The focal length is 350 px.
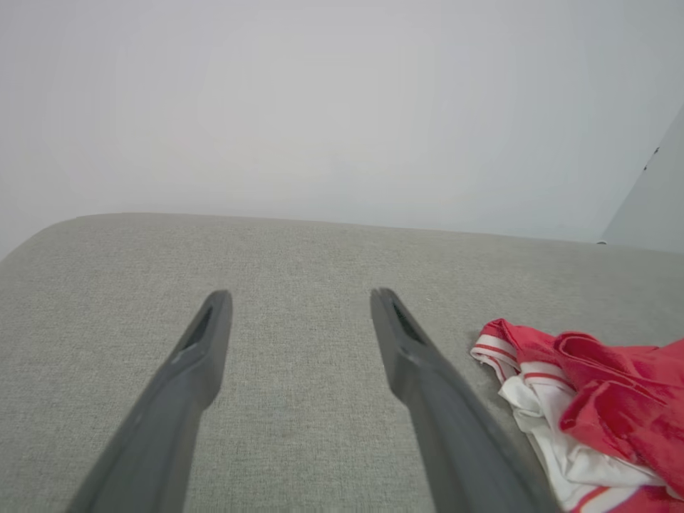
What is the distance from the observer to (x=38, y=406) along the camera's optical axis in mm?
210

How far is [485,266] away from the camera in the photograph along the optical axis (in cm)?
43.0

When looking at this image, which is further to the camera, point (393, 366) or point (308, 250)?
point (308, 250)

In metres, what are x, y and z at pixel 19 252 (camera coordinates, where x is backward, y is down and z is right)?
(-0.355, -0.004, -0.369)

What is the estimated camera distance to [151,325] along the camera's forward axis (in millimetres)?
279

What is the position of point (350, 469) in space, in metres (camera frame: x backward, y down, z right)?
(-0.218, 0.130, 0.004)

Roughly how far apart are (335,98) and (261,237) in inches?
11.35

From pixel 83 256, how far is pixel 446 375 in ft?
1.363

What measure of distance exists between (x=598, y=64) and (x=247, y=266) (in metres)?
0.655

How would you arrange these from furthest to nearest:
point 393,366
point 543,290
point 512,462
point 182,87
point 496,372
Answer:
point 182,87 > point 543,290 > point 496,372 > point 393,366 > point 512,462

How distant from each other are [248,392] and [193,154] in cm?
47.5

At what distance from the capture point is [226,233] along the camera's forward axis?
0.422m

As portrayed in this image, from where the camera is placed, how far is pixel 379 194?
67.6 cm

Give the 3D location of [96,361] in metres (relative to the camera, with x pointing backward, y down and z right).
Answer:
(-0.244, 0.080, -0.184)

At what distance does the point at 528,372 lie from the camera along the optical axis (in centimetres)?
26.0

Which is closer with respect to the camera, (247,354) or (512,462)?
(512,462)

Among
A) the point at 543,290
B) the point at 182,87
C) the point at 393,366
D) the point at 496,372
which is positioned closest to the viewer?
the point at 393,366

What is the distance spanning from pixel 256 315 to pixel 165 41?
450 mm

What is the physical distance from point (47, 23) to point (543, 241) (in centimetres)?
78.2

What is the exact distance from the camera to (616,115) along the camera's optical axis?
655 millimetres

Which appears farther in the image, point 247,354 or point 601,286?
point 601,286

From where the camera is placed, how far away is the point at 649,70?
614 millimetres

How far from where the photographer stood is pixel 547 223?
30.37 inches
